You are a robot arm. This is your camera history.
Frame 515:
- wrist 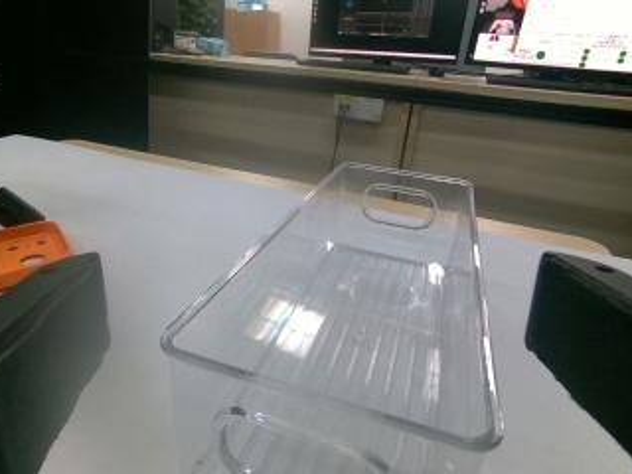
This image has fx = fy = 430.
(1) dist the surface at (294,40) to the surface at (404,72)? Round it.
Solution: Roughly 1.9 meters.
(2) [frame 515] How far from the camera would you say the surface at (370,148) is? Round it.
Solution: Roughly 1.5 meters.
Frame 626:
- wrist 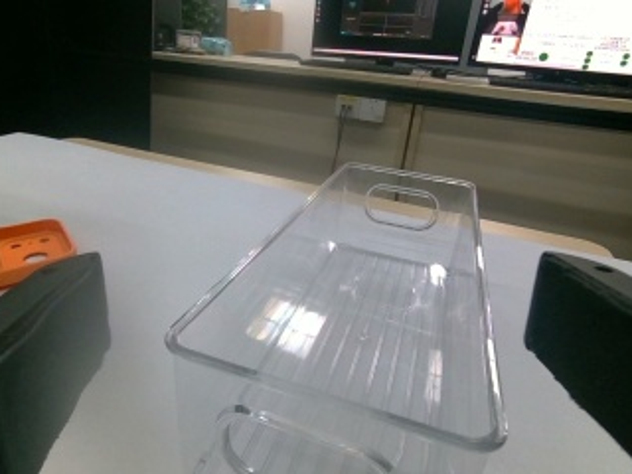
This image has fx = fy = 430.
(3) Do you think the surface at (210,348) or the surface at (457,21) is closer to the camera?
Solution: The surface at (210,348).
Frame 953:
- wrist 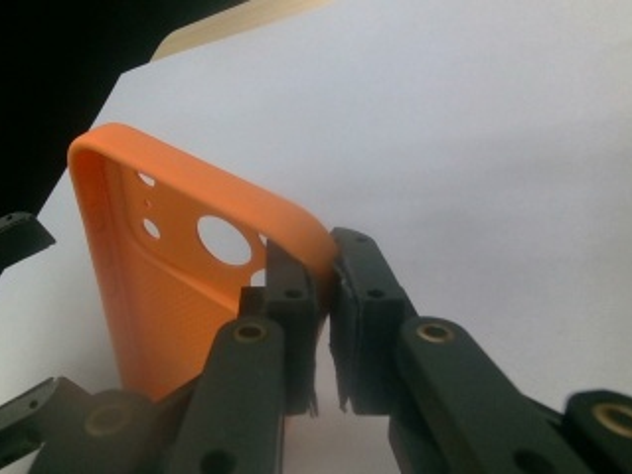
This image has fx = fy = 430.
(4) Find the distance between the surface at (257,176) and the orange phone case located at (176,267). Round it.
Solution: Roughly 0.2 meters.
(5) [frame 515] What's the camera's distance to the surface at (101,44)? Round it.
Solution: Roughly 1.3 meters.
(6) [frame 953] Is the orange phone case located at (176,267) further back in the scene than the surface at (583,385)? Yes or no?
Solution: No.
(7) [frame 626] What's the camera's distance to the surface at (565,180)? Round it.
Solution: Roughly 1.4 meters.
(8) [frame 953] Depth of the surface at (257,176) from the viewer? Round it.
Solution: Roughly 0.3 meters.
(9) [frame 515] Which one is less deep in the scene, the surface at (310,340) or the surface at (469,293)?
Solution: The surface at (469,293).
